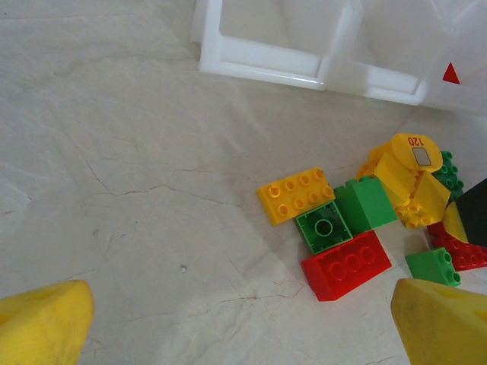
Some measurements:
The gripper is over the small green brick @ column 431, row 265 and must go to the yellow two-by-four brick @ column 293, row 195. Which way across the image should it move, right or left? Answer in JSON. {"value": "left"}
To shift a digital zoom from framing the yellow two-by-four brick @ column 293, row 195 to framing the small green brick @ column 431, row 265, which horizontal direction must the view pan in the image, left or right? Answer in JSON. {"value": "right"}
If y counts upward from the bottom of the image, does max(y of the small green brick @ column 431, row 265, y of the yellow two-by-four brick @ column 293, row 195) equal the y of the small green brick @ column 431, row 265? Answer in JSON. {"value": "no"}
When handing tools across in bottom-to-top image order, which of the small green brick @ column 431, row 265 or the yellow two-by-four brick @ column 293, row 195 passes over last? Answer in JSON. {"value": "the yellow two-by-four brick"}
